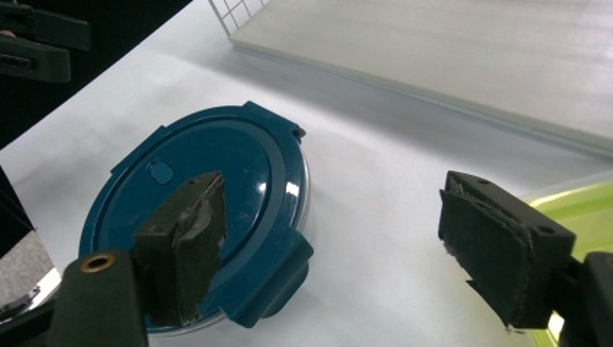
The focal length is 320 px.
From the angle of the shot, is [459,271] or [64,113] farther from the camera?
[64,113]

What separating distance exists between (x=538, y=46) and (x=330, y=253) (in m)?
0.223

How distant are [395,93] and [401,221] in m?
0.123

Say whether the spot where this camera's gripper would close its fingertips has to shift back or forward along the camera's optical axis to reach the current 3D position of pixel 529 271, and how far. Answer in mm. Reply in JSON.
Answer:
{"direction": "back", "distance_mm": 47}

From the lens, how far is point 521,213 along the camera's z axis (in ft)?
0.238

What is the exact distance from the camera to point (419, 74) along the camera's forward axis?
0.261 meters

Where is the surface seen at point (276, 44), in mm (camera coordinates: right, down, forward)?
(-32, -144, 350)

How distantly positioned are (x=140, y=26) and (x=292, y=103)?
0.839 meters

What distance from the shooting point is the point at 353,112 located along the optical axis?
0.920 feet

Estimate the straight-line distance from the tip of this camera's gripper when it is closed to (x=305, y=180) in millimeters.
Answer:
57

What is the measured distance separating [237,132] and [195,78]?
224mm

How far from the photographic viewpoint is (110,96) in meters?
0.419

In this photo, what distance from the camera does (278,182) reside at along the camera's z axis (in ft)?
0.562

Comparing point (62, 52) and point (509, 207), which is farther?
point (62, 52)

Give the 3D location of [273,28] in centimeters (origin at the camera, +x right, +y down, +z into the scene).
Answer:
(-3.8, -17.2, 37.1)

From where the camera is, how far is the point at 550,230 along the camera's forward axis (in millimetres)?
66

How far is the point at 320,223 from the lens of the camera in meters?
0.230

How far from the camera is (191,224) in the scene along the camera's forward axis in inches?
2.94

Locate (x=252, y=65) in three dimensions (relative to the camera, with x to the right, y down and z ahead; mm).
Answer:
(-63, -125, 366)

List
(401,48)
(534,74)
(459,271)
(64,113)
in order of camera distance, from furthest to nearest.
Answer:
(64,113) > (401,48) > (534,74) > (459,271)

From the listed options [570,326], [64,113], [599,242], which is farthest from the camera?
[64,113]

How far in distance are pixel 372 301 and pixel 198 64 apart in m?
0.352

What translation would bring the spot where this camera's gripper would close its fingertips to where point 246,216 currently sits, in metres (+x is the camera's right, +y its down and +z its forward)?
(-0.040, 0.016, 0.052)

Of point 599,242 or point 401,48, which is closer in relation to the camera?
point 599,242

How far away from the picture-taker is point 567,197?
0.142 meters

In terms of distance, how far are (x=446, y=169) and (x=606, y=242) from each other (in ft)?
0.332

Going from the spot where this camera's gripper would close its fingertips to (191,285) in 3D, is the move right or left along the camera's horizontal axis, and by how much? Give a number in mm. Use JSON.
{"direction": "left", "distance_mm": 35}
